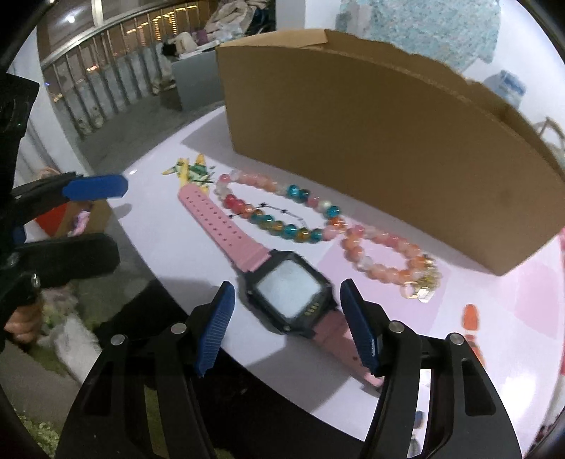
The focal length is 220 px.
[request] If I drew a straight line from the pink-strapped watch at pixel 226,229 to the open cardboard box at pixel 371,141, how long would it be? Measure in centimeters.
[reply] Approx. 11.9 cm
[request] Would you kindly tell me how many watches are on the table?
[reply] There is one watch on the table.
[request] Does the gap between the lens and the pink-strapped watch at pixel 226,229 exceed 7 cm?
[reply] Yes
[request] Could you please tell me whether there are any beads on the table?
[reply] Yes, there are strings of colourful beads on the table.
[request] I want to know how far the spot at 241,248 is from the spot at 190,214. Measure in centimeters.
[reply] Approx. 6.0 cm
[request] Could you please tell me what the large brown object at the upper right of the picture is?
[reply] A cardboard box.
